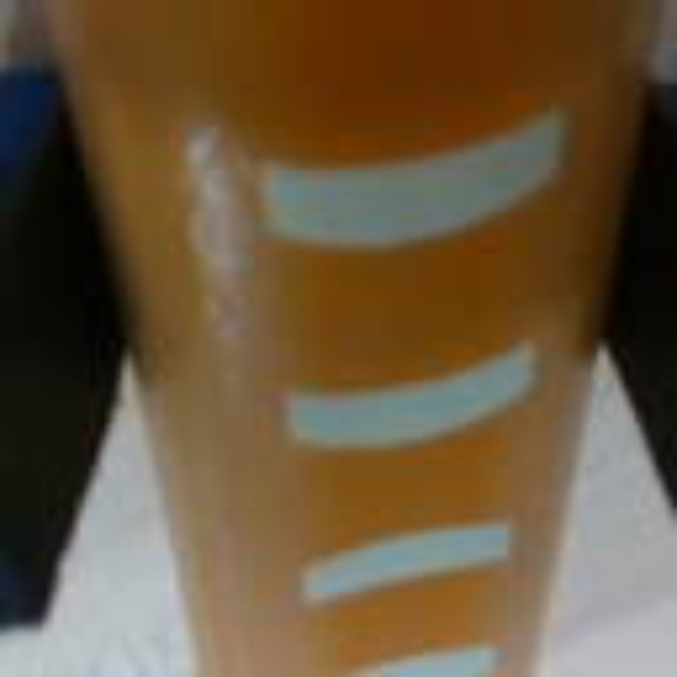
what depth is the surface at (150, 489) at
Measure in millimeters. 94
The surface at (642, 446) — depth (millimeters)? 106
For this image, determine the depth of the surface at (161, 568). Measure in millimeters. 101
how far between the surface at (653, 642) and the surface at (616, 520)
Measure in millimeters. 34
please estimate depth for the surface at (653, 642)
Measure in millimeters. 133
Guess how far the surface at (134, 547) is from the lens. Measure in millimeters. 99
